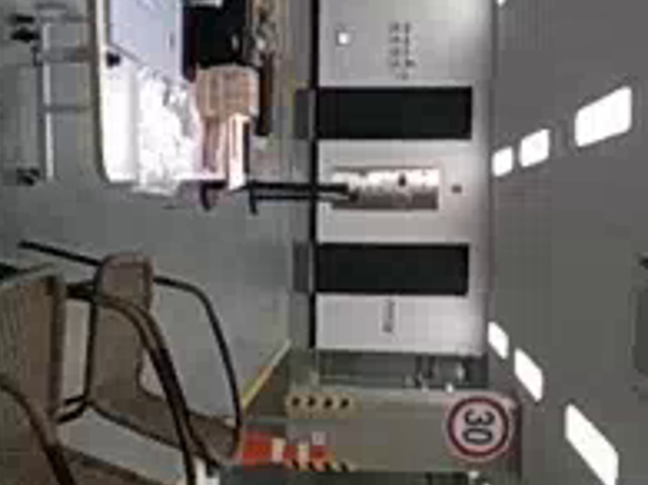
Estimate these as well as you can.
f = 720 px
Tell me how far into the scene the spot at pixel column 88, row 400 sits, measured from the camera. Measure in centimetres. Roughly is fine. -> 176 cm.
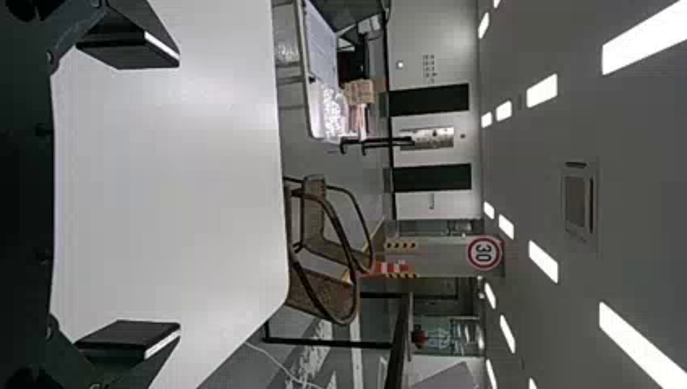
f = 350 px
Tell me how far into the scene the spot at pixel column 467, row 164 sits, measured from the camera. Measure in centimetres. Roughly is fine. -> 901 cm.
